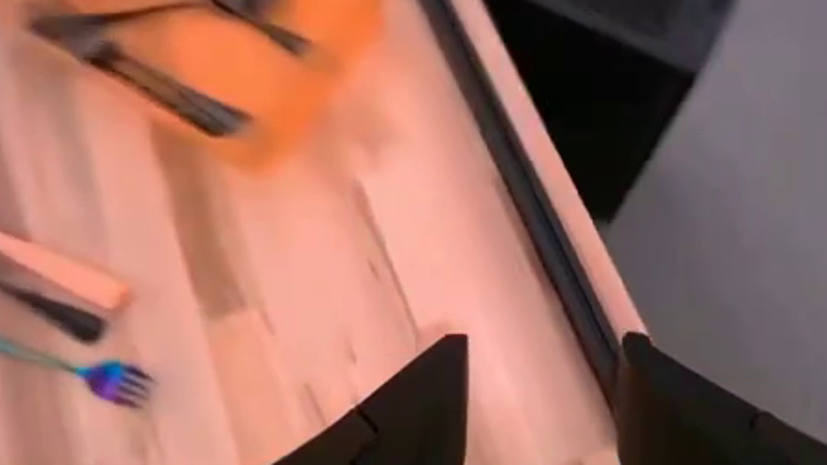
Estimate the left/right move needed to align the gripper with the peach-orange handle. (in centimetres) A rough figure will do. 28 cm to the left
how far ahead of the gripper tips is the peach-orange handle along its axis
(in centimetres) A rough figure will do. 27 cm
